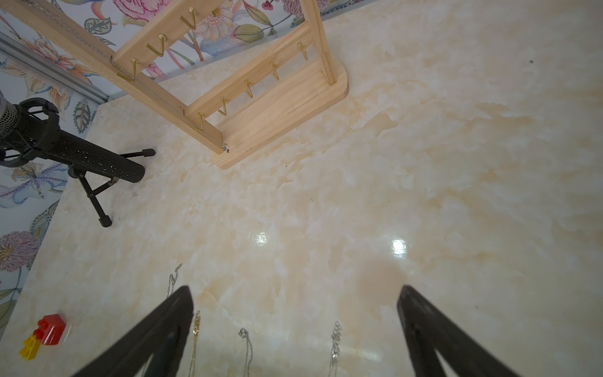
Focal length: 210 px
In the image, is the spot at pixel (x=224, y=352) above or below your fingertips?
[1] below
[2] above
[1] below
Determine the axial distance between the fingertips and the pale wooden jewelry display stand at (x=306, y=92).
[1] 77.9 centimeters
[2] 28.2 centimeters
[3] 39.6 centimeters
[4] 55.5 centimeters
[2] 28.2 centimeters
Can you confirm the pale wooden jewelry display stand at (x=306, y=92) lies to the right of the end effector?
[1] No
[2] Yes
[2] Yes
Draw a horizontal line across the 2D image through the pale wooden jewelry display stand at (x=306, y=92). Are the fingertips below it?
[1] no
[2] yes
[2] yes
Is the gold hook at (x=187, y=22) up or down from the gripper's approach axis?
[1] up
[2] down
[1] up
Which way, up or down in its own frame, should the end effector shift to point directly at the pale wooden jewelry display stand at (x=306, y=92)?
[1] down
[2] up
[2] up
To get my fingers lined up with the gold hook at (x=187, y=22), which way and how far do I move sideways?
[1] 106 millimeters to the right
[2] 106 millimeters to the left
[2] 106 millimeters to the left
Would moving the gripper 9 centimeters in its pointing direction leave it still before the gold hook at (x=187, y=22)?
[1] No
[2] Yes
[2] Yes
